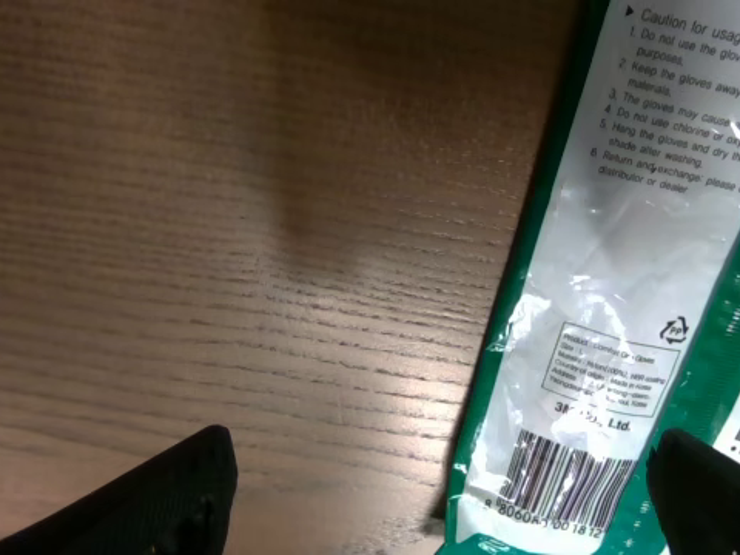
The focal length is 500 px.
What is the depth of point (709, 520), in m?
0.075
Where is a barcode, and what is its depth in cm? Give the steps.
Pixel: (565, 486)
Endpoints: (508, 467), (618, 498)
Apparent span = sqrt((618 - 508)^2 + (498 - 467)^2) = 114 px
True span ≈ 3.6 cm
Depth = focal length * true span / apparent span = 500 * 3.6 / 114 = 15.8 cm
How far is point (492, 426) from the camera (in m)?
0.155
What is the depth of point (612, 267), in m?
0.134
